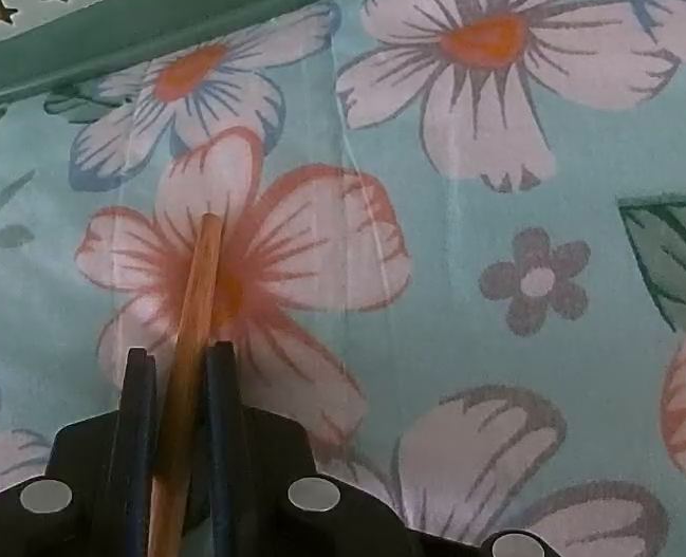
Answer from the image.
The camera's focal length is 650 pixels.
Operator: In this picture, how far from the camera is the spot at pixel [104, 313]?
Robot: 12.8 cm.
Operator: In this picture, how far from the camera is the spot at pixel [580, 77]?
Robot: 11.5 cm.
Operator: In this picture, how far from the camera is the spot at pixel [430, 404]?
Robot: 10.4 cm.
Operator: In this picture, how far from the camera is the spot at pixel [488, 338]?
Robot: 10.5 cm.
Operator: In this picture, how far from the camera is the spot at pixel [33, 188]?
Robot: 14.7 cm.
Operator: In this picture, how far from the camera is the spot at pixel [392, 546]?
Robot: 7.5 cm.
